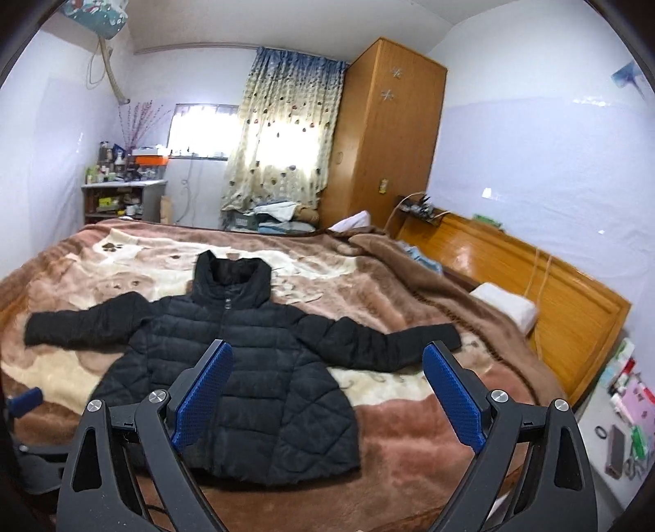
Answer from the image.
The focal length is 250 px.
The wooden headboard at pixel <532, 278> and the cluttered shelf at pixel <123, 197> differ in depth, and the closer of them is the wooden headboard.
Between the wardrobe at pixel <385, 135> and the white pillow at pixel <506, 307>, the one more in the foreground is the white pillow.
The distance from the camera to pixel <486, 173> comes out to one hundred nine centimetres.
Of pixel <205, 329> and pixel <189, 258>, nearest the camera position is pixel <205, 329>.
